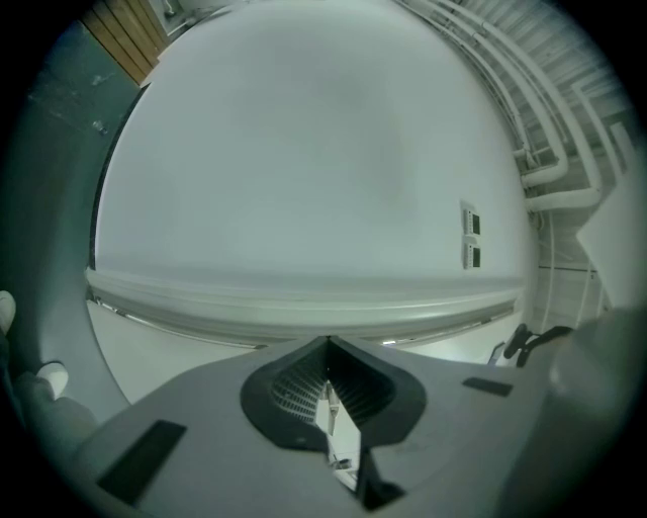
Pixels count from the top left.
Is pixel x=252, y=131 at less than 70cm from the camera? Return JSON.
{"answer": true}
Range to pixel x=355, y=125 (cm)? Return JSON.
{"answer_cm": 34.9}
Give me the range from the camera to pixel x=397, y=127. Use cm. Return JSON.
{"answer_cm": 36.5}
